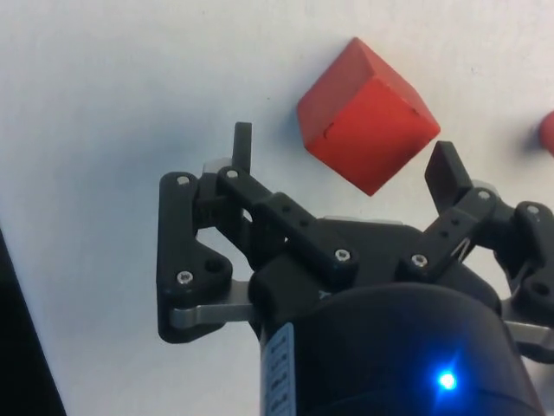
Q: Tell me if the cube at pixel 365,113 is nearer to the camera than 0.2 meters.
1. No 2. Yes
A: 1. No
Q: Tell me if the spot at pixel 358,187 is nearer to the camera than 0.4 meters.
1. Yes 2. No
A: 1. Yes
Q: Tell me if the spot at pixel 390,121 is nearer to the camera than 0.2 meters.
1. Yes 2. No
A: 2. No
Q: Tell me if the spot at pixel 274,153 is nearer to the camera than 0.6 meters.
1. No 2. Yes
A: 2. Yes
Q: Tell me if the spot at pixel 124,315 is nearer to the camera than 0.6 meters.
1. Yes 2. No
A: 1. Yes
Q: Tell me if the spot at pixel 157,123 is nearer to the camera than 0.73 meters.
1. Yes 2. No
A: 1. Yes
